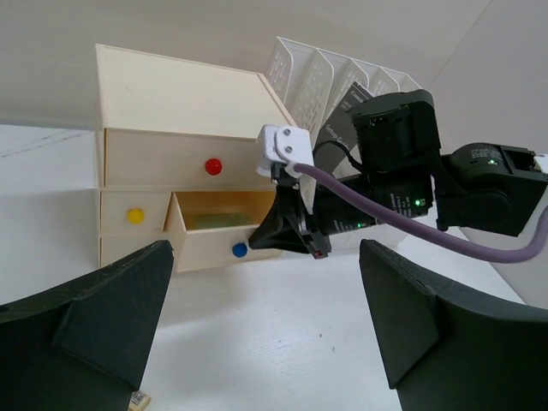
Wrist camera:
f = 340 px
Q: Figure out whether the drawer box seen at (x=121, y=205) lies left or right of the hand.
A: left
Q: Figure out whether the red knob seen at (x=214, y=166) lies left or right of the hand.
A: left
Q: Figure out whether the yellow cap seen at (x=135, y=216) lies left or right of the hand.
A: left
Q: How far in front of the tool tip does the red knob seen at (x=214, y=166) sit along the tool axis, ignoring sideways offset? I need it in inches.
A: around 7.7 in
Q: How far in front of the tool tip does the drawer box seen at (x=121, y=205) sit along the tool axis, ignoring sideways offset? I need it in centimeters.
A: around 16.2 cm
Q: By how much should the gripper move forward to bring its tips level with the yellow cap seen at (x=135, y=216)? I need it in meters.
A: around 0.160 m
